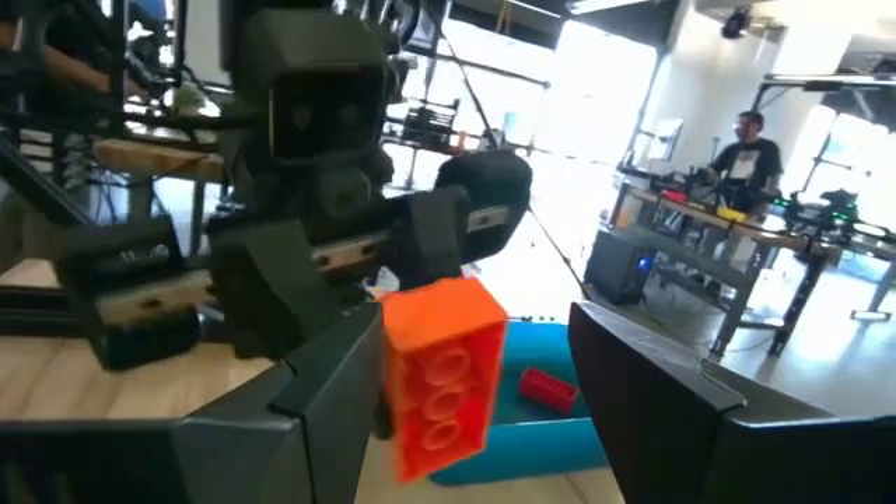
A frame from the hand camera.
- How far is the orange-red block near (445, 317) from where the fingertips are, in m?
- 0.014m.
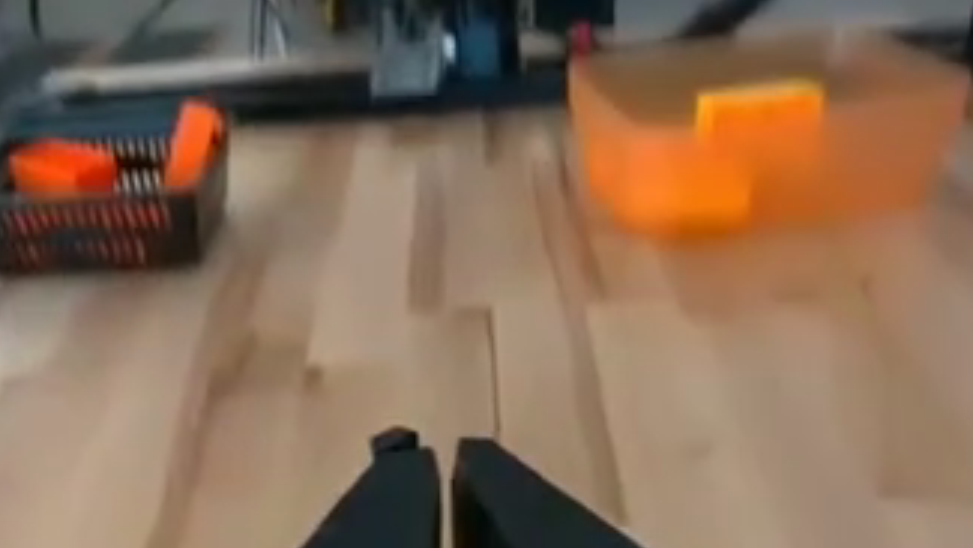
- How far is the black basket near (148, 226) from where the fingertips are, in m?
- 0.446m.
